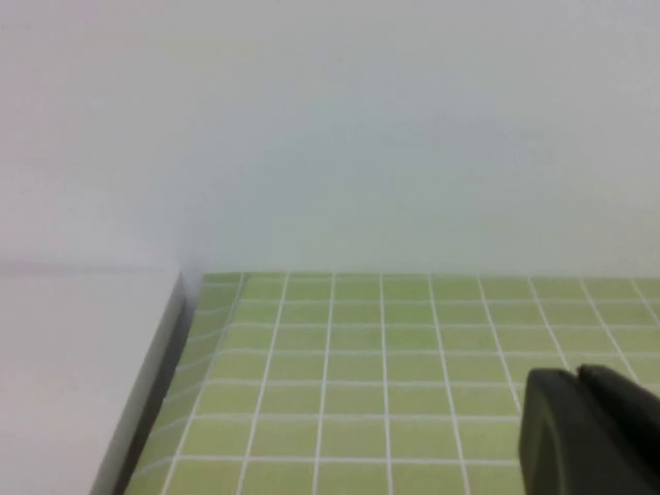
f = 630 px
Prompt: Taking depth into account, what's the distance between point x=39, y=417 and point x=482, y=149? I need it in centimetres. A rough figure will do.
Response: 47 cm.

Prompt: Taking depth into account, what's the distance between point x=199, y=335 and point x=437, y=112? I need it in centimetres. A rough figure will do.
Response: 32 cm.

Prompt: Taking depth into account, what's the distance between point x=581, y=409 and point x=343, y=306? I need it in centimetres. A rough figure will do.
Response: 55 cm.

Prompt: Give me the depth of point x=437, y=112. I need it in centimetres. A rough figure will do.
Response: 61 cm.

